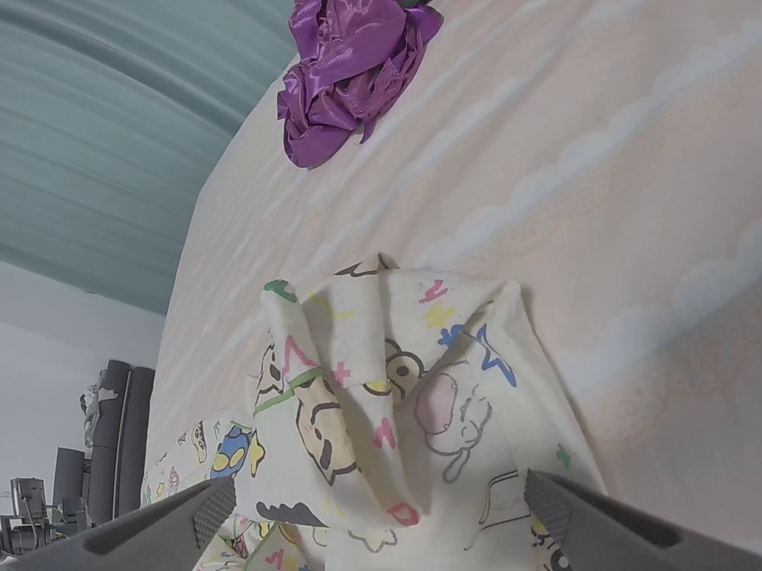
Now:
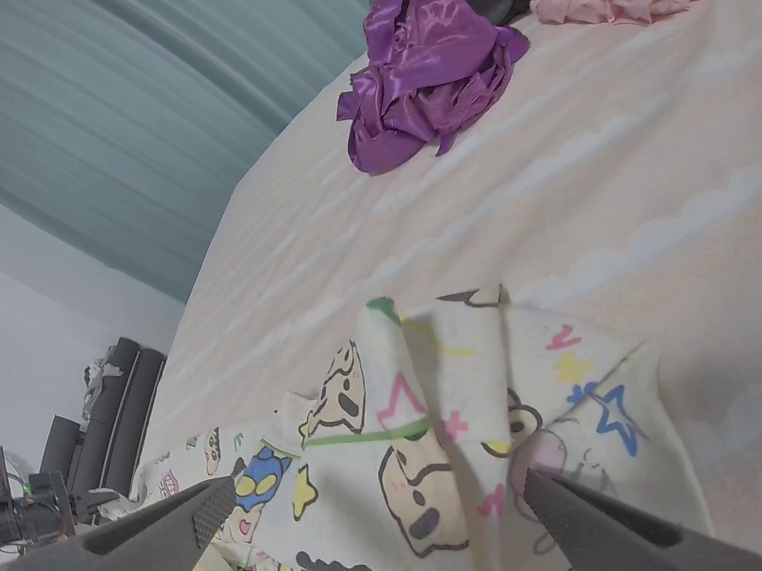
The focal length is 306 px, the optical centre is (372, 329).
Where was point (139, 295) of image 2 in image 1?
[122, 315]
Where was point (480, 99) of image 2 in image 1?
[393, 83]
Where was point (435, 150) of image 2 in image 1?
[360, 137]
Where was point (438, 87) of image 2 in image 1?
[353, 78]
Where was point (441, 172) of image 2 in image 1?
[363, 158]
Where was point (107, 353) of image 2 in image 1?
[100, 378]
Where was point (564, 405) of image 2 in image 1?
[438, 347]
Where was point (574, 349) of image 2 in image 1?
[441, 299]
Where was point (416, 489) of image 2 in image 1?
[315, 426]
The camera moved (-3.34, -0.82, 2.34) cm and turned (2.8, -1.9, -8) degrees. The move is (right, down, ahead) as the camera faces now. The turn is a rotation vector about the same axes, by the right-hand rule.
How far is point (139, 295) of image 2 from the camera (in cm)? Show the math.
In image 1: (122, 315)
Lens distortion: too large to triangulate
Depth by eye ≈ 187.7 cm
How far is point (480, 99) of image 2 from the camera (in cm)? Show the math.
In image 1: (393, 83)
Lens distortion: too large to triangulate
Depth by eye ≈ 20.1 cm
